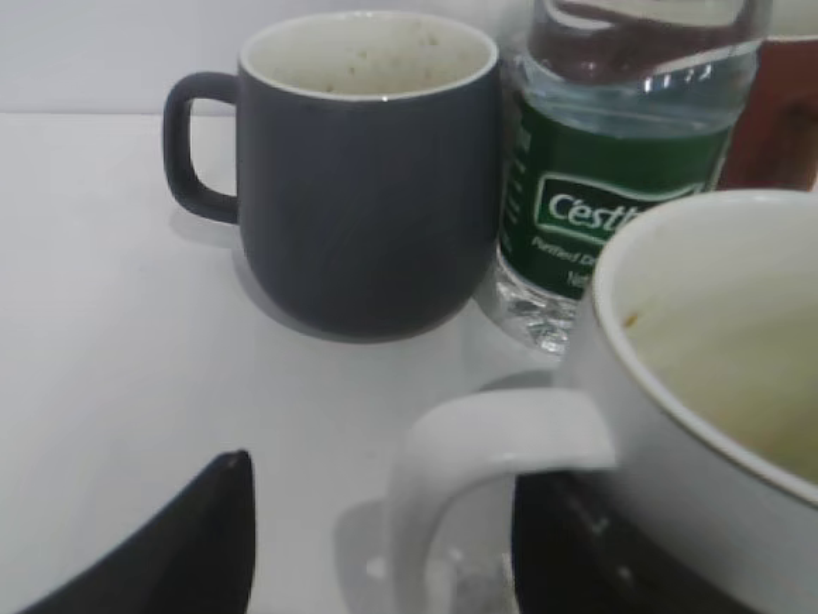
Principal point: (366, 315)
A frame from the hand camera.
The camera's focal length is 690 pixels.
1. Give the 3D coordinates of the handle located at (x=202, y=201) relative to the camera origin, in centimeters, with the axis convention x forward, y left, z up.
(26.0, 6.2, 4.3)
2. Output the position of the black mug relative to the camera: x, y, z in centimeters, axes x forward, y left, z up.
(19.5, 0.1, 3.0)
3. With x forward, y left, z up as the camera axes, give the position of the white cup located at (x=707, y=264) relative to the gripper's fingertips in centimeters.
(1.8, -6.4, 4.5)
